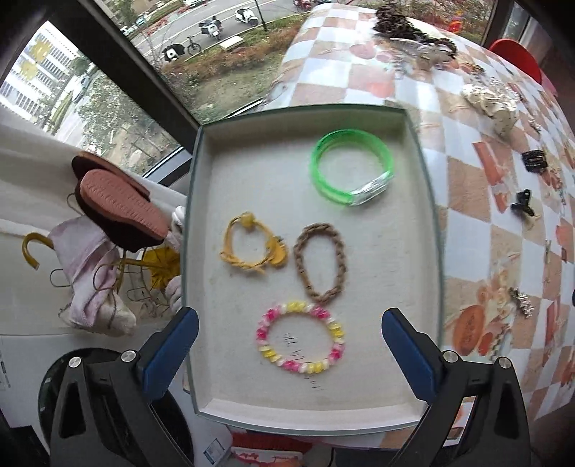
Prompt: Tell me the distance from the viewpoint to the spot at (153, 170). In meters, please.
Response: 0.743 m

Prompt: What is the depth value of the spot at (275, 326)? In meters, please.
Response: 0.184 m

Prompt: Give me the range from the camera to the spot at (249, 421). In meters, please.
Response: 0.153 m

Prompt: Based on this photo, what's the distance between the spot at (271, 272) and the spot at (320, 385)? In meters, please.
Response: 0.114 m

Prompt: Work out how far the spot at (245, 228) is from the camera's viewpoint. In meters, please.
Response: 0.203 m

Prompt: How far away from the viewer does the spot at (271, 272) sit? In meters, please.
Response: 0.192 m

Prompt: Would you say the spot at (394, 128) lies more than 0.079 m from where the camera is? Answer yes or no.
Response: yes

Prompt: How far back from the lens is the spot at (320, 385)? In meters, please.
Response: 0.170 m

